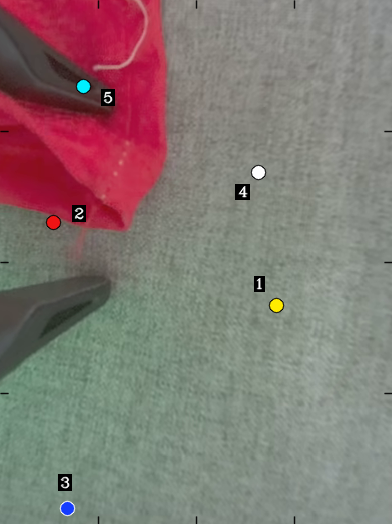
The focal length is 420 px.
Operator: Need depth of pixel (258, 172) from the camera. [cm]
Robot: 8.8 cm
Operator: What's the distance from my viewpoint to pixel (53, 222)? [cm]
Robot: 9.3 cm
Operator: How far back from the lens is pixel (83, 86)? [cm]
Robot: 7.8 cm
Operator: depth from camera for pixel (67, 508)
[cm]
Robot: 10.4 cm
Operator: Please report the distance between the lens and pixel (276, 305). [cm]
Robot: 9.3 cm
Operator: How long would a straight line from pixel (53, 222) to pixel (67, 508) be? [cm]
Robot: 6.7 cm
